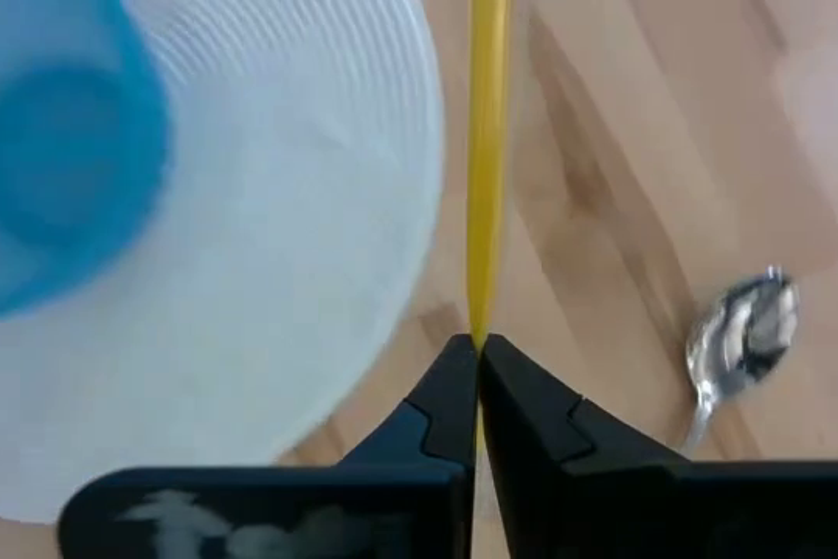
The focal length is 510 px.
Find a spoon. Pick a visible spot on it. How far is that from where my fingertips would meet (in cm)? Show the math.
Where the fingertips would meet: at (489, 362), depth ≈ 10.9 cm
Spoon: at (739, 345), depth ≈ 22.4 cm
Forward = object depth - fingertip depth = 22.4 - 10.9 = 11.5 cm
Right of the fingertips ≈ 12.3 cm
Down from the fingertips ≈ 1.2 cm
Straight-line distance = sqrt(forward^2 + right^2 + down^2) = sqrt(11.5^2 + 12.3^2 + 1.2^2) = 16.9 cm
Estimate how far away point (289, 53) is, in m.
0.252
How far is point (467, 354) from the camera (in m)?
0.097
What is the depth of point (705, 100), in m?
0.238
